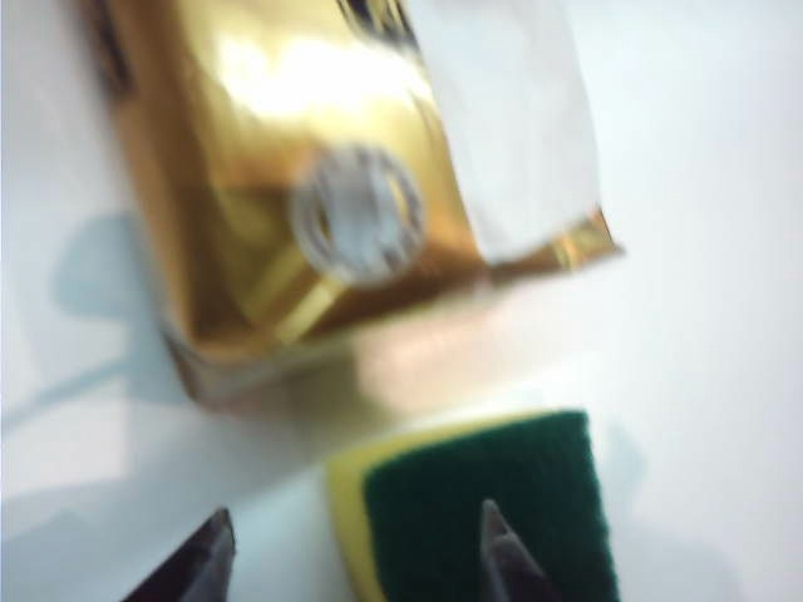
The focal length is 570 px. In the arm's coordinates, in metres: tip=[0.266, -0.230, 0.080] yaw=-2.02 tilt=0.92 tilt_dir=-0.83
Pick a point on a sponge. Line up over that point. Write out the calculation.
Sponge: at (408, 494)
Going straight down, the gripper lands at: (275, 515)
Gap right in the picture ≈ 0.023 m
Gap up in the picture ≈ 0.005 m
Picture right, in the arm's axes = (cos(yaw), sin(yaw)) = (cos(-2.02), sin(-2.02)) = (-0.434, -0.901)
Picture up, in the arm's axes = (-sin(yaw), cos(yaw)) = (0.901, -0.434)
Move = gap right × picture right + gap up × picture up = 0.023 × (-0.434, -0.901) + 0.005 × (0.901, -0.434) = (-0.005, -0.023) m
New position = tip + move = (0.266, -0.230) + (-0.005, -0.023) = (0.261, -0.253) m
Length of the move = √((-0.005)² + (-0.023)²) = 0.024 m
Lined up already (within 0.02 m)? 0.024 ≥ 0.02, so no
